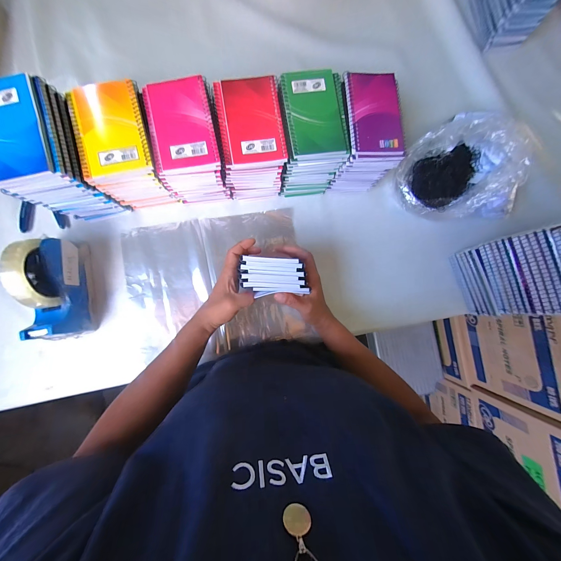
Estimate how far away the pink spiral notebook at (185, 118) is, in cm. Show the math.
Endpoints: (173, 79), (189, 168)
Real span ≈ 12.9 cm
Span in pixels = √((189 - 173)² + (168 - 79)²) = 90 px
Focal length ≈ 240 px
Depth = focal length · real span / span in pixels = 240 · 12.9 / 90 = 34.4 cm
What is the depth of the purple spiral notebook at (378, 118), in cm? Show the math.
Endpoints: (370, 73), (378, 154)
Real span ≈ 12.6 cm
Span in pixels = √((378 - 370)² + (154 - 73)²) = 81 px
Depth = focal length · real span / span in pixels = 240 · 12.6 / 81 = 37.3 cm
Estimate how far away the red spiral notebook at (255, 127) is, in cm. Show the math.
Endpoints: (242, 78), (257, 165)
Real span ≈ 13.1 cm
Span in pixels = √((257 - 242)² + (165 - 78)²) = 88 px
Depth = focal length · real span / span in pixels = 240 · 13.1 / 88 = 35.7 cm
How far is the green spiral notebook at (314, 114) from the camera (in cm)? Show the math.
Endpoints: (302, 71), (317, 155)
Real span ≈ 12.8 cm
Span in pixels = √((317 - 302)² + (155 - 71)²) = 85 px
Depth = focal length · real span / span in pixels = 240 · 12.8 / 85 = 36.1 cm
